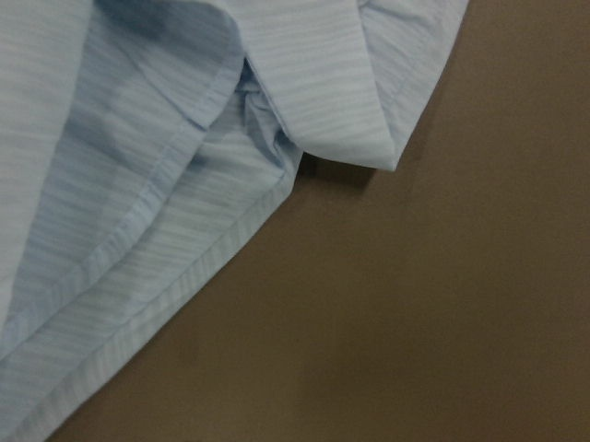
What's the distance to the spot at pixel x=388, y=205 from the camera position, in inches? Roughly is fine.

It's roughly 7 in from the lens.

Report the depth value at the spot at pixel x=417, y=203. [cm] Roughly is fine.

Approximately 19 cm.

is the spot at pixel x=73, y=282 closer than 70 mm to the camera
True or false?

false

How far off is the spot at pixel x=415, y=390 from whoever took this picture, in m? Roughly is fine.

Roughly 0.19 m from the viewpoint.

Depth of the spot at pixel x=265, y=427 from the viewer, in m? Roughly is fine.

Roughly 0.18 m.

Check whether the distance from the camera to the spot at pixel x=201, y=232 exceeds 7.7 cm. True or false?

true

